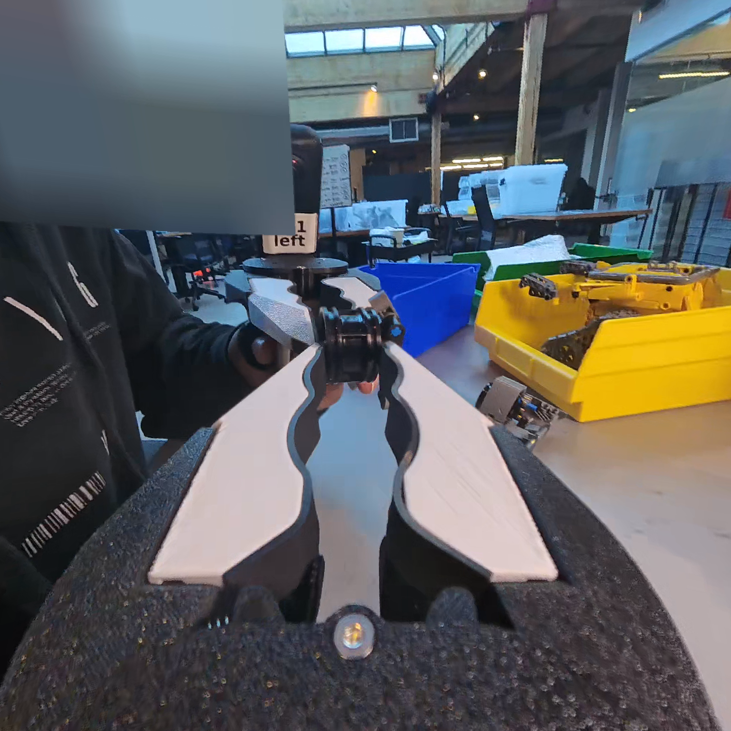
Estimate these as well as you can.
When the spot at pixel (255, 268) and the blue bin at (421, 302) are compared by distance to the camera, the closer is the spot at pixel (255, 268).
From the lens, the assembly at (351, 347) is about 14 cm away.
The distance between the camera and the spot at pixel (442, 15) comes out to 457 cm.
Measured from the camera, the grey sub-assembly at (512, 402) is 35 cm away.
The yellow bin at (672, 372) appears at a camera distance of 36 cm.
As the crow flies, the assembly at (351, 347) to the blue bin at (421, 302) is 40 cm.
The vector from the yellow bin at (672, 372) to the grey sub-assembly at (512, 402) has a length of 15 cm.
